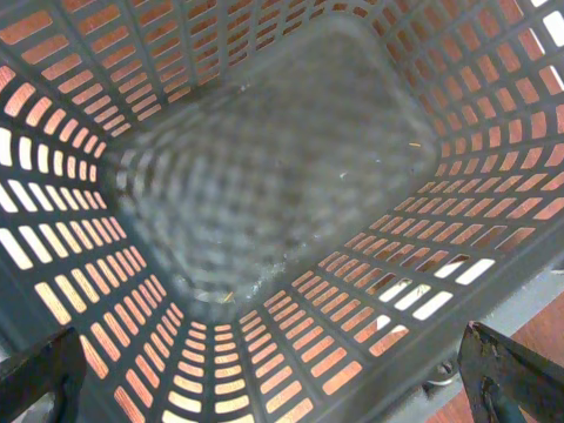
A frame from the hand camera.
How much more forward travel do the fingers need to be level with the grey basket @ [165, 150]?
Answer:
Around 34.0 centimeters to go.
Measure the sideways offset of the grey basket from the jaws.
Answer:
Close to 12.3 centimeters to the left.
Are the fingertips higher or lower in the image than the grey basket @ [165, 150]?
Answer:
The fingertips are lower in the image.
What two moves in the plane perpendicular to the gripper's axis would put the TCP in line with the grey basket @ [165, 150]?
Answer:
Move the gripper 12.3 centimeters to the left and 5.3 centimeters down.
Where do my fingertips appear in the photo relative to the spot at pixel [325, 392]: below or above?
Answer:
In the photo, the fingertips are above the spot at pixel [325, 392].
